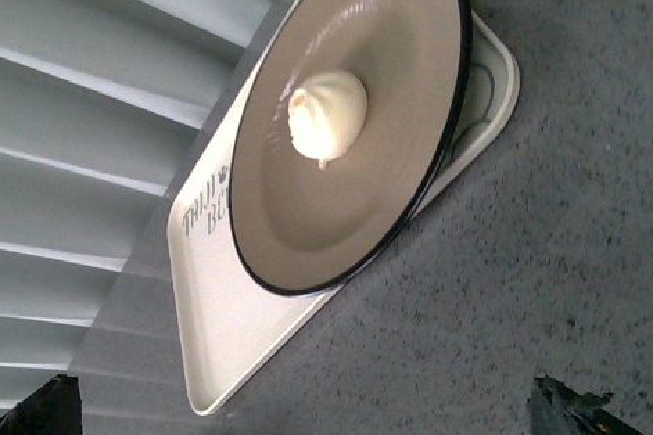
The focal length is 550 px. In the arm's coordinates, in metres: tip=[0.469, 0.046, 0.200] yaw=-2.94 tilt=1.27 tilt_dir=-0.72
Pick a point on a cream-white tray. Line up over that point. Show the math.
Cream-white tray: pixel (234, 323)
Spot straight below the gripper: right of the picture
Offset right in the picture: about -0.331 m
Offset up in the picture: about 0.104 m
Picture right, in the arm's axes = (cos(yaw), sin(yaw)) = (cos(-2.94), sin(-2.94)) = (-0.980, -0.200)
Picture up, in the arm's axes = (-sin(yaw), cos(yaw)) = (0.200, -0.980)
Move = offset right * picture right + offset up * picture up = -0.331 * (-0.980, -0.200) + 0.104 * (0.200, -0.980) = (0.345, -0.036) m
Goal = tip + move = (0.469, 0.046) + (0.345, -0.036) = (0.814, 0.010) m
Length of the move = sqrt(0.345^2 + (-0.036)^2) = 0.347 m
Lined up before the move (within 0.02 m)? 0.347 >= 0.02, so no
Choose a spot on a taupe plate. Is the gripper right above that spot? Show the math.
Taupe plate: pixel (386, 18)
Spot straight below the gripper: right of the picture
Offset right in the picture: about -0.103 m
Offset up in the picture: about 0.239 m
Picture right, in the arm's axes = (cos(yaw), sin(yaw)) = (cos(-2.94), sin(-2.94)) = (-0.980, -0.200)
Picture up, in the arm's axes = (-sin(yaw), cos(yaw)) = (0.200, -0.980)
Move = offset right * picture right + offset up * picture up = -0.103 * (-0.980, -0.200) + 0.239 * (0.200, -0.980) = (0.149, -0.214) m
Goal = tip + move = (0.469, 0.046) + (0.149, -0.214) = (0.618, -0.168) m
Length of the move = sqrt(0.149^2 + (-0.214)^2) = 0.261 m
Lined up (within 0.02 m)? 0.261 >= 0.02, so no
